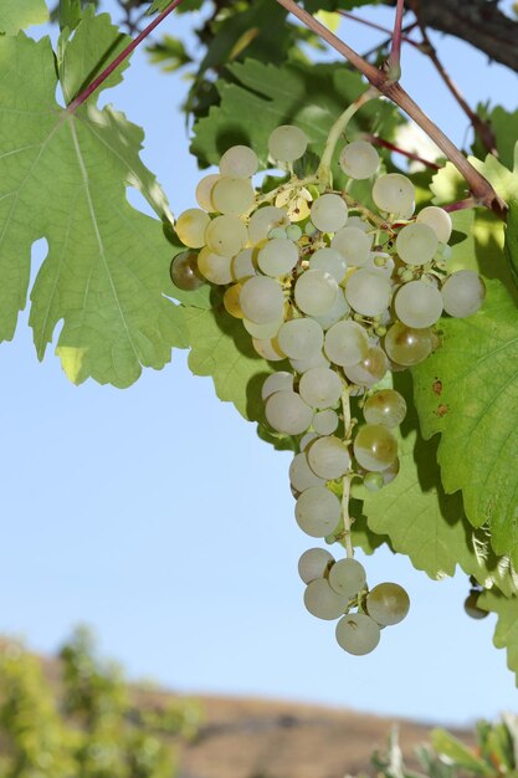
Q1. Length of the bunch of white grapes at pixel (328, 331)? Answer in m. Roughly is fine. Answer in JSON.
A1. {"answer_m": 0.19}

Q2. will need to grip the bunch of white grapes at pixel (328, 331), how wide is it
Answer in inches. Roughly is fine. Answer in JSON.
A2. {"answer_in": 4}

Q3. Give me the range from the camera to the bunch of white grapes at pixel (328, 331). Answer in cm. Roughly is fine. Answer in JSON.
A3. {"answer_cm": 53}

